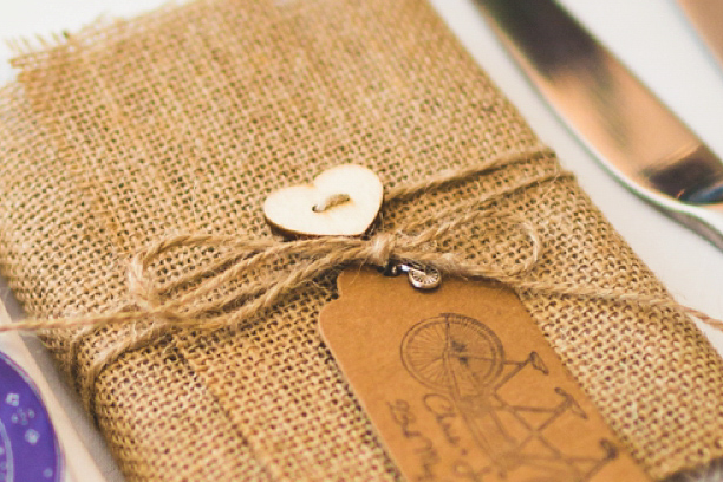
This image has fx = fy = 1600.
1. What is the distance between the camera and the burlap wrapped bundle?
Looking through the camera, the burlap wrapped bundle is about 27.8 cm away.
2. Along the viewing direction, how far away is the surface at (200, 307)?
The distance from the camera to the surface at (200, 307) is 28.2 cm.
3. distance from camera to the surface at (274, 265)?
The range from the camera to the surface at (274, 265) is 28.9 cm.
